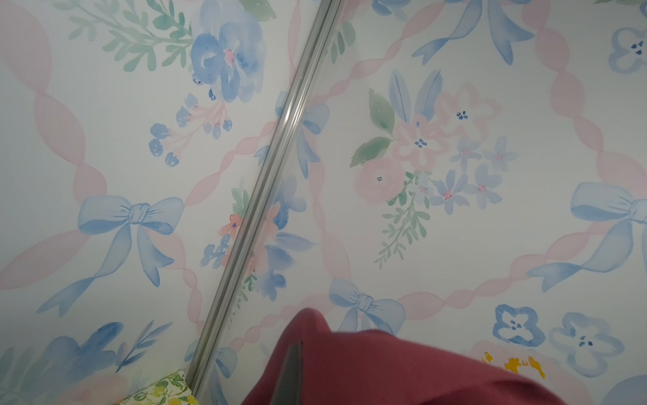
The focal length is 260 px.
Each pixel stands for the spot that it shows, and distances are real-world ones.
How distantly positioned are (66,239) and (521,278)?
618mm

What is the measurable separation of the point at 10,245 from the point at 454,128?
613 mm

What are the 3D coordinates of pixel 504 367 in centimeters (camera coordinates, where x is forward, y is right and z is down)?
(40.5, 26.7, 22.9)

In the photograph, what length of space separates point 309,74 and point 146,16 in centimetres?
31.9

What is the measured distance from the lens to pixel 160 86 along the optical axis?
33.0 centimetres

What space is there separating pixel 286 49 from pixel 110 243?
0.434 meters

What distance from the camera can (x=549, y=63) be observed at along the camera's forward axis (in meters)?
0.427

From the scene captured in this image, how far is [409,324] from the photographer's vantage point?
0.460 metres

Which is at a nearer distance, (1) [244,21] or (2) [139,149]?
(2) [139,149]

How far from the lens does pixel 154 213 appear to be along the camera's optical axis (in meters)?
0.379

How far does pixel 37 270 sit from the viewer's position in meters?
0.273

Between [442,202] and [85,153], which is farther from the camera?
[442,202]

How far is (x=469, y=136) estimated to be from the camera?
45.6 cm

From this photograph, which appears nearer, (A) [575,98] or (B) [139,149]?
(B) [139,149]

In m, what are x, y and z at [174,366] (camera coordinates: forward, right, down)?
(0.532, -0.322, 0.330)

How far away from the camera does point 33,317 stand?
11.11 inches

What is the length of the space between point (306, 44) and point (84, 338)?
24.26 inches

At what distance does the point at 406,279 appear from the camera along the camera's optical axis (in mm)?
469

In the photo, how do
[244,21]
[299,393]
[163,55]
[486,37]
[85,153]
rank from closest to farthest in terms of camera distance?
[299,393], [85,153], [163,55], [244,21], [486,37]

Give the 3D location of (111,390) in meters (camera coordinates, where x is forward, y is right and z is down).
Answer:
(0.411, -0.361, 0.299)

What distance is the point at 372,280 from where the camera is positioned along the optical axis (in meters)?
0.491

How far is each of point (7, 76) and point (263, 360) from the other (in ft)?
1.858

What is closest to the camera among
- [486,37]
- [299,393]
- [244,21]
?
[299,393]
